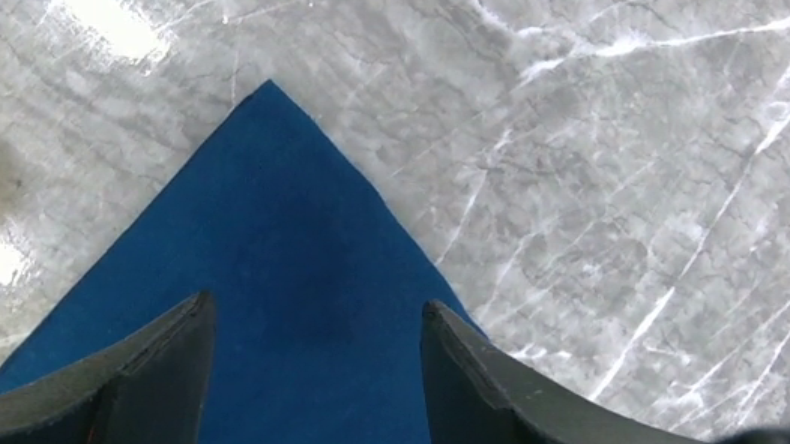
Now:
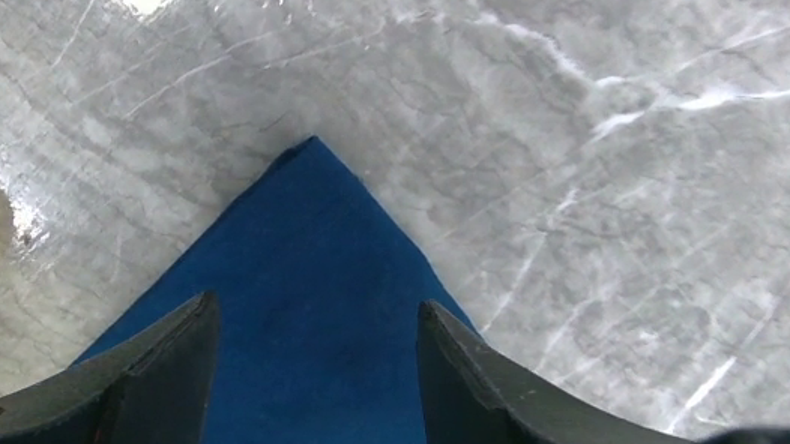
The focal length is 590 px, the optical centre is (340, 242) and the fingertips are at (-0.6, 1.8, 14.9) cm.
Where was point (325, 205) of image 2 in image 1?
[283, 145]
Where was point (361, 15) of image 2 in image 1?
out of view
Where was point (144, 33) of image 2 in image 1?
out of view
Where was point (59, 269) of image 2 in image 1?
[48, 209]
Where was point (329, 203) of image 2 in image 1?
[287, 143]
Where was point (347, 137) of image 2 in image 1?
[300, 84]
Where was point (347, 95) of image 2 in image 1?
[297, 47]
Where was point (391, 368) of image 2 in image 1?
[355, 295]
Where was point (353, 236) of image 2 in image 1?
[311, 174]
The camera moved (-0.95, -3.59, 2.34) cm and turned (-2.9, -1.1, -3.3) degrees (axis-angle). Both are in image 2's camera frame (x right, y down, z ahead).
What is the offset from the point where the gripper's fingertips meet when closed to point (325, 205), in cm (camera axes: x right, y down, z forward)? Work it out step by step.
Same point in image 1: (283, 145)
Lens distortion: small
Without the rotation = (283, 145) rotated by (2.9, 1.1, 3.3) degrees = (300, 111)
Disparity in y = 111 - 205 = -94 px
Pixels from centre = 111 - 242 = -131 px
Depth = (focal length * move down - pixels from centre * move ahead) / disparity = (590 * (-3.59) - (-131) * 2.34) / (-94) = (-2118.1 - (-306.54)) / (-94) = -1811.56 / (-94) = 19.3 cm
Right of the camera = (x - centre x) * depth / focal length = (325 - 340) * 19.3 / 590 = -0.5 cm
Down from the camera = (y - centre y) * depth / focal length = (205 - 242) * 19.3 / 590 = -1.2 cm
Offset = (right, down, depth) - fingertips = (-0.5, -1.2, 19.3) - (-0.6, 1.8, 14.9) = (0.1, -3.0, 4.4) cm
Is that point where the fingertips would close? no
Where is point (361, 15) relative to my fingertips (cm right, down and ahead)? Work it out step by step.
Same point in image 1: out of view, so can't triangulate
Depth by eye ≈ 18.2 cm
Right of the camera = (x - centre x) * depth / focal length = (361 - 340) * 18.2 / 590 = 0.6 cm
Down from the camera = (y - centre y) * depth / focal length = (15 - 242) * 18.2 / 590 = -7.0 cm
Offset = (right, down, depth) - fingertips = (0.6, -7.0, 18.2) - (-0.6, 1.8, 14.9) = (1.2, -8.8, 3.3) cm
Is that point where the fingertips would close? no
